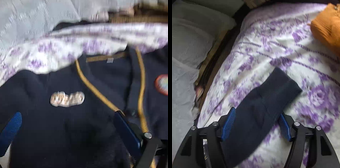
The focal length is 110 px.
Work out how far the purple-flowered bedsheet located at <36, 54> is from the camera's viewpoint. Answer: I'd say 0.319 m.
The point at <20, 25> — depth? Answer: The camera is 0.462 m from the point at <20, 25>.
Estimate the distance that separates the pale grey cover located at <11, 8> and the purple-flowered bedsheet located at <36, 54>. Answer: I get 0.391 m.
Guess how far the navy cardigan located at <68, 134> is from the lens. Answer: It's roughly 0.121 m from the lens.
How far away does the point at <62, 97> sit from the point where this was shot? Answer: It's about 0.171 m away.
Give the depth of the pale grey cover located at <11, 8> relative to the camera. Answer: Its depth is about 0.382 m.
